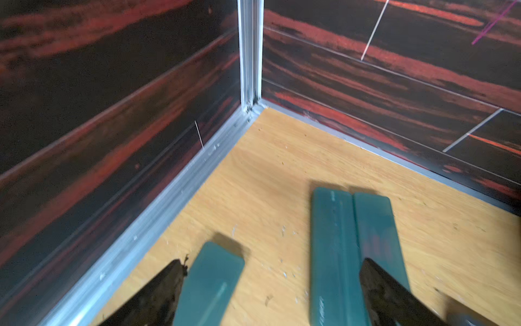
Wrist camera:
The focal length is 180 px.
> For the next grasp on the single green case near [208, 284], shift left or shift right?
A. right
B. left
B.
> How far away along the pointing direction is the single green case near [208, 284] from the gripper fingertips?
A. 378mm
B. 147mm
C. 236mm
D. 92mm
D.
